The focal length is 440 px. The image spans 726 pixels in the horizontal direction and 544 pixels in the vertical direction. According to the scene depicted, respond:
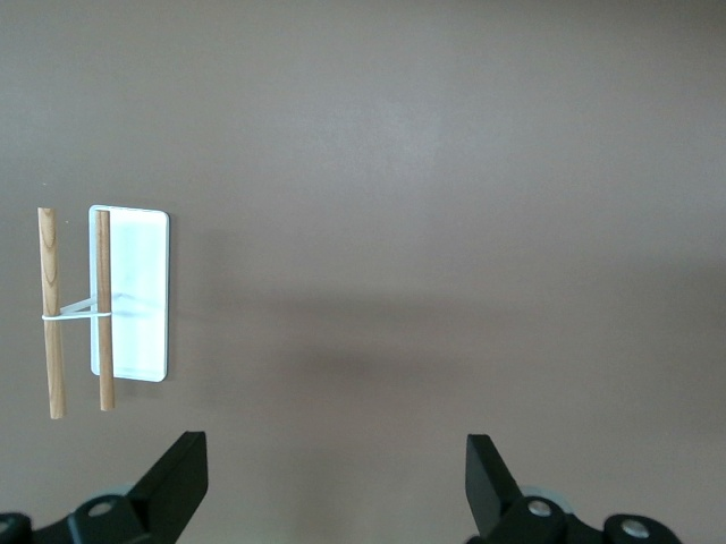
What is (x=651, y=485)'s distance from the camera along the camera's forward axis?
612 millimetres

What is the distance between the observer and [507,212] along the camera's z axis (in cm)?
56.2

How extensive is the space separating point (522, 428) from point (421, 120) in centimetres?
43.7

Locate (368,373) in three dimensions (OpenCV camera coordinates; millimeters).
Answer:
(2, 133, 606)

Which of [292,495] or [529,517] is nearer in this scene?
[529,517]

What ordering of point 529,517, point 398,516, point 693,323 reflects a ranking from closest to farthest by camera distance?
point 529,517 < point 693,323 < point 398,516

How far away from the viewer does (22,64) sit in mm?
562

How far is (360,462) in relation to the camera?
628 millimetres

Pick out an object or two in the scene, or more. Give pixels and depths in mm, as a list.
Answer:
- rack [142, 295]: 597 mm

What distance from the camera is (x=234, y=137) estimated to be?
22.19 inches

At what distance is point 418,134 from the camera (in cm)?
55.2

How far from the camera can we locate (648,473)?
0.609m

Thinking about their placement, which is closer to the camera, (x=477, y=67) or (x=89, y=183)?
(x=477, y=67)

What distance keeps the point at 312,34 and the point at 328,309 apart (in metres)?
0.349

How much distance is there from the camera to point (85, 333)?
0.615m

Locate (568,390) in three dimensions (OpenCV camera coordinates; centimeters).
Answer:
(27.6, 15.5, 59.6)

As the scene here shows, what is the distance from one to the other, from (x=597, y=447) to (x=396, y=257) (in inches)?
15.20

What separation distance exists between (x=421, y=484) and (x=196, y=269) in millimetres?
438
